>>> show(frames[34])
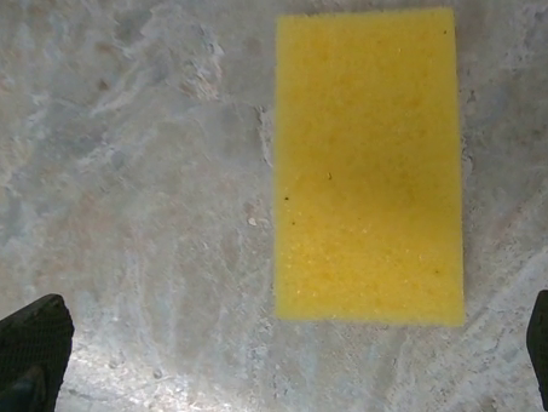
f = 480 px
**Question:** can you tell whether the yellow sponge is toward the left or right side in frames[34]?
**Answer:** right

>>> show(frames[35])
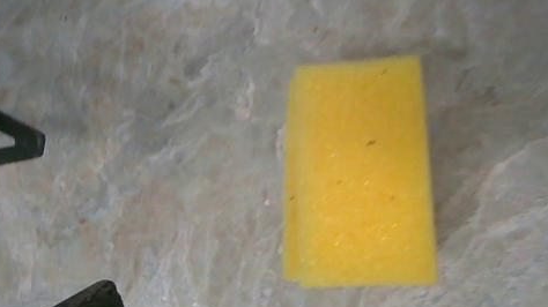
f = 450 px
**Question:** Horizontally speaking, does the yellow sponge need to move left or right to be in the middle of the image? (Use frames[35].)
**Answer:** left

